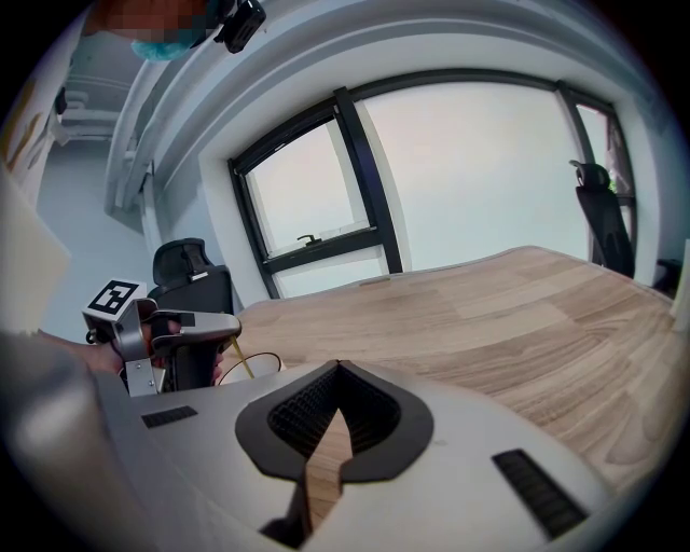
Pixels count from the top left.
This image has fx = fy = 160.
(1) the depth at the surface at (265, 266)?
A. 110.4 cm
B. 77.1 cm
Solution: A
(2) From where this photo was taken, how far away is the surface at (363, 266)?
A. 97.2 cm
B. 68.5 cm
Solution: A
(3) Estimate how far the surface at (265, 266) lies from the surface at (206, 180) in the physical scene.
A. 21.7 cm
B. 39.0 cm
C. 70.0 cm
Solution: C
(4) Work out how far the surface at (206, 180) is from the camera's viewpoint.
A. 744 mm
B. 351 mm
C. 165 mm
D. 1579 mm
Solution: A
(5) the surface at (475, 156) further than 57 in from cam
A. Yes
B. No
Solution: B
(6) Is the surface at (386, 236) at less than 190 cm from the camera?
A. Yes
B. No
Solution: A
